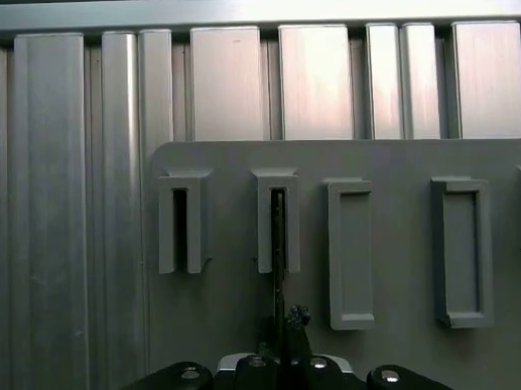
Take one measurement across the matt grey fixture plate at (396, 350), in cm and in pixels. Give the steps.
Real size ≈ 9.6 cm
Edges: (356, 141), (356, 368)
Size in pixels = 368 − 141 = 227 px
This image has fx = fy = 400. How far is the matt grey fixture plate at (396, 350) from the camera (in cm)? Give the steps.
Distance = focal length × real size ÷ size in pixels = 400 × 9.6 ÷ 227 = 16.9 cm
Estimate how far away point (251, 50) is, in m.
0.177
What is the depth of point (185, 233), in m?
0.156
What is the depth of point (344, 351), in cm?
16.7
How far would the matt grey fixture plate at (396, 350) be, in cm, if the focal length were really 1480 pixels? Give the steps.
Distance = focal length × real size ÷ size in pixels = 1480 × 9.6 ÷ 227 = 62.6 cm
